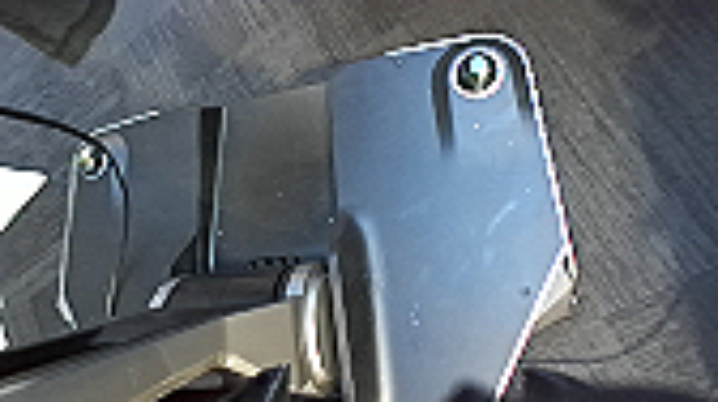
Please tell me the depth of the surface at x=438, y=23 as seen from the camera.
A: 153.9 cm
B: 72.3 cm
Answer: B
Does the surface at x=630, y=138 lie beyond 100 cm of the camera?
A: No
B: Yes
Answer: A
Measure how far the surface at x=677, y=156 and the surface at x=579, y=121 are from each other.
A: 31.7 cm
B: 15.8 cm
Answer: B
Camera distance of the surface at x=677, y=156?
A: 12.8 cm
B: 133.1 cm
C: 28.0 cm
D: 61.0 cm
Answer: D
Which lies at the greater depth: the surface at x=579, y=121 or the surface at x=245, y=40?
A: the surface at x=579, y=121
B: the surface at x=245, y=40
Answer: B
